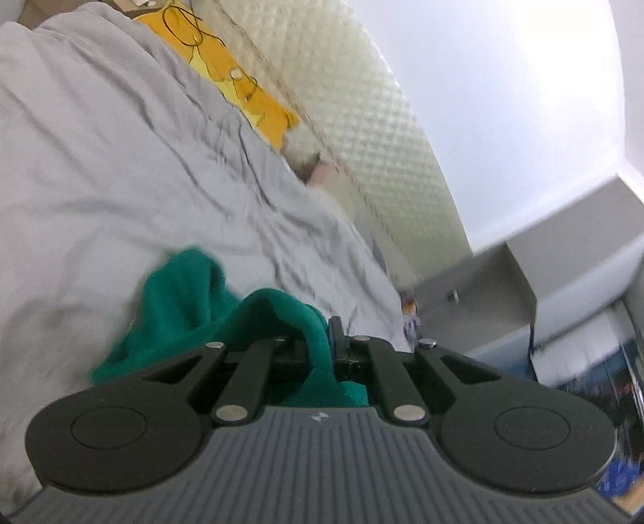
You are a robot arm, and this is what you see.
camera range to the surface at [431, 452]	4.6cm
estimated 3D distance, the cream quilted headboard at [362, 120] to the grey cabinet at [542, 281]	130.3cm
the grey bedsheet at [101, 161] depth value	36.2cm
the grey cabinet at [542, 281] z distance from camera	137.0cm
